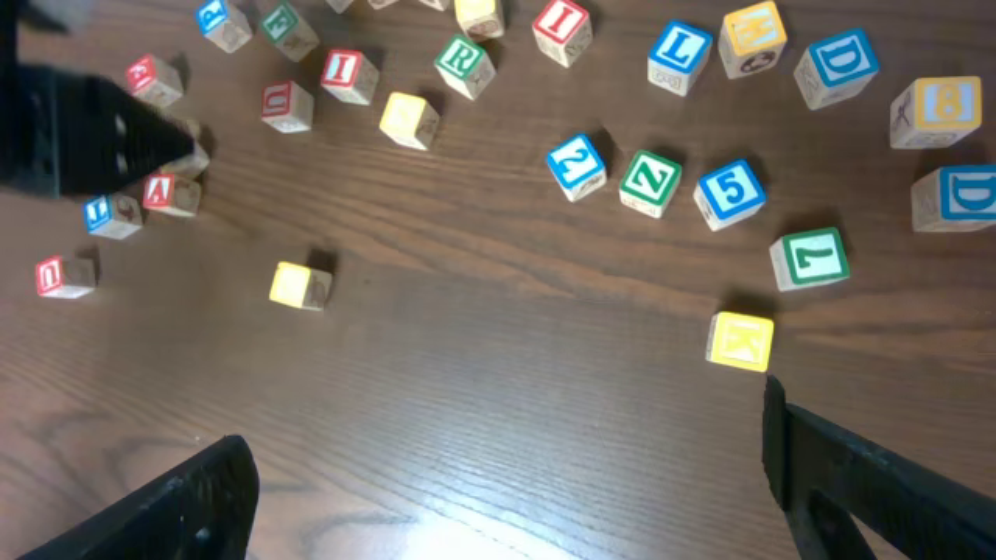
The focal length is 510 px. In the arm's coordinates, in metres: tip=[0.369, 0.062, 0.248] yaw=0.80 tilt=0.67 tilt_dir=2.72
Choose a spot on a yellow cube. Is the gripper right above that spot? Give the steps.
Yellow cube: pixel (741, 333)
Spot straight below the gripper: (594, 400)
Error right in the image ≈ 0.088 m
Error up in the image ≈ 0.041 m
Image right, in the arm's axes = (cos(yaw), sin(yaw)) = (cos(0.80), sin(0.80)) = (0.697, 0.717)
Image up, in the arm's axes = (-sin(yaw), cos(yaw)) = (-0.717, 0.697)
Move = error right · image right + error up · image up = 0.088 · (0.697, 0.717) + 0.041 · (-0.717, 0.697) = (0.032, 0.092) m
Target = tip + move = (0.369, 0.062) + (0.032, 0.092) = (0.401, 0.154) m
Distance to move = √(0.032² + 0.092²) = 0.097 m
Lined up (within 0.02 m)? 0.097 ≥ 0.02, so no
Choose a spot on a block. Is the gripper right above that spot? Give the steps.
Block: pixel (936, 115)
Spot straight below the gripper: (594, 400)
Error right in the image ≈ 0.198 m
Error up in the image ≈ 0.161 m
Image right, in the arm's axes = (cos(yaw), sin(yaw)) = (cos(0.80), sin(0.80)) = (0.697, 0.717)
Image up, in the arm's axes = (-sin(yaw), cos(yaw)) = (-0.717, 0.697)
Move = error right · image right + error up · image up = 0.198 · (0.697, 0.717) + 0.161 · (-0.717, 0.697) = (0.023, 0.254) m
Target = tip + move = (0.369, 0.062) + (0.023, 0.254) = (0.392, 0.316) m
Distance to move = √(0.023² + 0.254²) = 0.255 m
Lined up (within 0.02 m)? 0.255 ≥ 0.02, so no
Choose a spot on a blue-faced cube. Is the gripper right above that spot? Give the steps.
Blue-faced cube: pixel (679, 53)
Spot straight below the gripper: (594, 400)
Error right in the image ≈ 0.065 m
Error up in the image ≈ 0.222 m
Image right, in the arm's axes = (cos(yaw), sin(yaw)) = (cos(0.80), sin(0.80)) = (0.697, 0.717)
Image up, in the arm's axes = (-sin(yaw), cos(yaw)) = (-0.717, 0.697)
Move = error right · image right + error up · image up = 0.065 · (0.697, 0.717) + 0.222 · (-0.717, 0.697) = (-0.114, 0.201) m
Target = tip + move = (0.369, 0.062) + (-0.114, 0.201) = (0.255, 0.263) m
Distance to move = √((-0.114)² + 0.201²) = 0.231 m
Lined up (within 0.02 m)? 0.231 ≥ 0.02, so no
